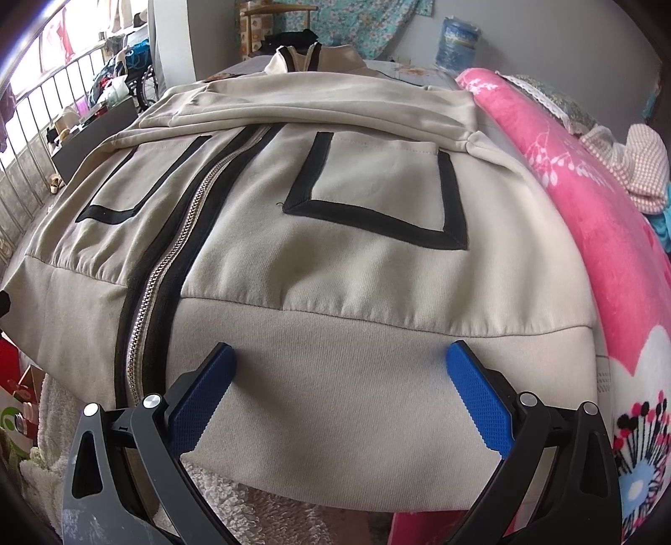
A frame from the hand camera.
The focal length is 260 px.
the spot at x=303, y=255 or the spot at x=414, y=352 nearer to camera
The spot at x=414, y=352 is closer.
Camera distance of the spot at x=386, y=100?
Roughly 23.7 centimetres.
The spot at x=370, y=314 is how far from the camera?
Looks like 11.2 centimetres.
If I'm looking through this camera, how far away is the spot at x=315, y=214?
I'd say 14.2 centimetres.
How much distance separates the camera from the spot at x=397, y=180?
Its depth is about 16.8 centimetres.
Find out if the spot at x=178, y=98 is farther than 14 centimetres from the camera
Yes
